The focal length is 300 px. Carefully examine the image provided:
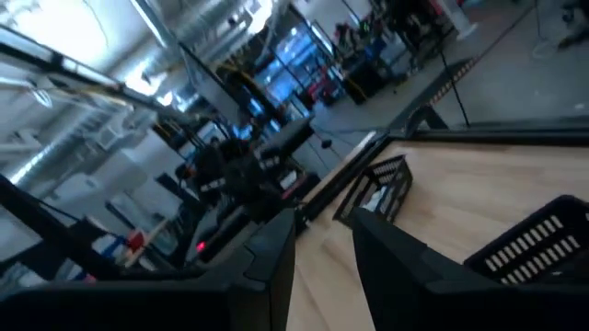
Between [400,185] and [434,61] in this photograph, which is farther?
[434,61]

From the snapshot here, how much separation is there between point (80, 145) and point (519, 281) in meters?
4.94

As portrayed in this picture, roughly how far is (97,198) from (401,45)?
4.86 m

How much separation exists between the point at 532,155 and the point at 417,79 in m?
4.10

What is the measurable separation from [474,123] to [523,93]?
0.36 m

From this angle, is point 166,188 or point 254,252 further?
point 166,188

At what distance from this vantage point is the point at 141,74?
420.7 centimetres

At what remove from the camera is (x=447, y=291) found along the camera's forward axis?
0.170 feet

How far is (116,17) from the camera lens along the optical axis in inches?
136.90

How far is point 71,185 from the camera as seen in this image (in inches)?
155.56

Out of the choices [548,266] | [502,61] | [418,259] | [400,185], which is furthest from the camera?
[502,61]

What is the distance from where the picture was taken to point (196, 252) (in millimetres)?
1143

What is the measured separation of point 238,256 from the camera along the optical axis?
0.223ft

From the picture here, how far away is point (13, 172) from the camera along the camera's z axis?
3666 mm

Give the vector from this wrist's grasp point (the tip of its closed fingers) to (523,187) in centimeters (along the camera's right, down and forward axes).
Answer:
(27.4, 0.8, 26.6)

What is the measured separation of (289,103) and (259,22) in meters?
1.30

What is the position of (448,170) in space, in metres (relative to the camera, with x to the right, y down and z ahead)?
(0.260, 0.007, 0.515)

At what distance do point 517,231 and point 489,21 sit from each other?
181.58 inches

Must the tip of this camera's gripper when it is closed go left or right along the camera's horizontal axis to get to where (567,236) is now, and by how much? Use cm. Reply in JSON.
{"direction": "right", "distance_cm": 23.3}

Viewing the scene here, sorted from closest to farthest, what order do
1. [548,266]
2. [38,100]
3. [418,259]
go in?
[418,259]
[548,266]
[38,100]

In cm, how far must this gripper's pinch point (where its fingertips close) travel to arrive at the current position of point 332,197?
68.0

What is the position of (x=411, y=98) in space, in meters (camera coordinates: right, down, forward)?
(1.386, -0.819, 3.630)

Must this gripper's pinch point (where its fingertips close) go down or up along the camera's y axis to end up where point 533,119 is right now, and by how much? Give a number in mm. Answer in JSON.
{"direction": "up", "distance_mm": 307}

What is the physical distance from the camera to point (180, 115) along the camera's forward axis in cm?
424.5

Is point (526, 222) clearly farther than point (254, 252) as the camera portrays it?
Yes

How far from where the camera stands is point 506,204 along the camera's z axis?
0.37 m

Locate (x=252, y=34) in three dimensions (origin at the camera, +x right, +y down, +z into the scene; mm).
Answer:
(-695, -2044, 4633)
